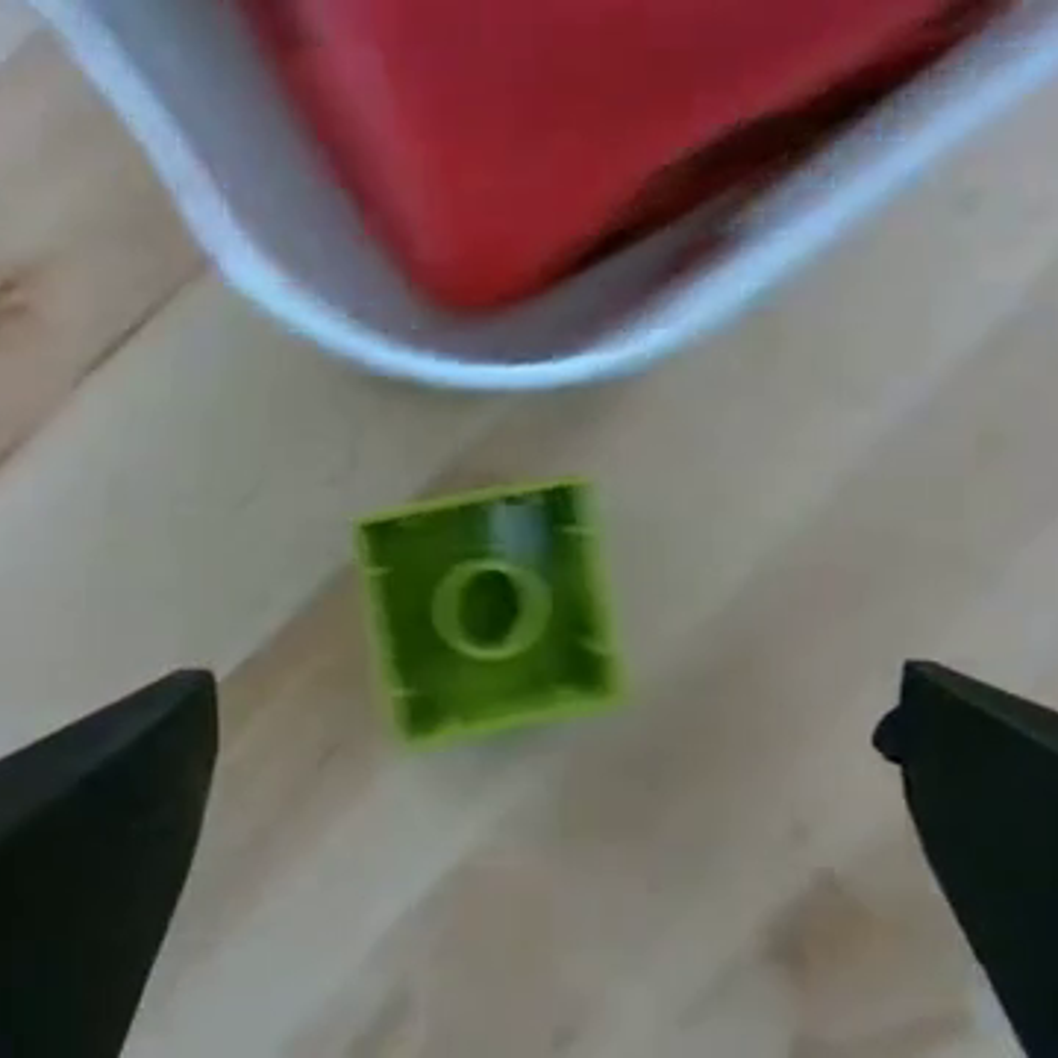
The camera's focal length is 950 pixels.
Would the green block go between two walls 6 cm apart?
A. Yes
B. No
A
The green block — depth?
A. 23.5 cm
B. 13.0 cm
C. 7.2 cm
B
